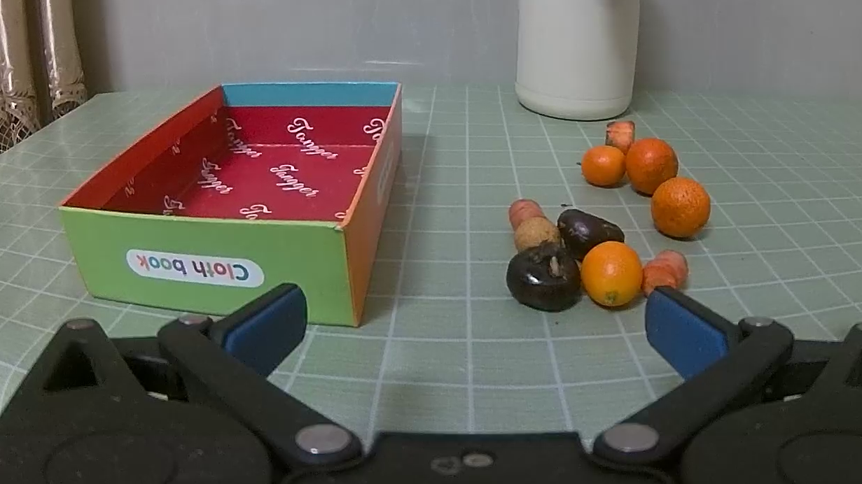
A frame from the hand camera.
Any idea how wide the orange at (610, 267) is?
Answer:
The width across the orange at (610, 267) works out to 31 mm.
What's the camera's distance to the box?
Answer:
The box has a depth from the camera of 367 mm.
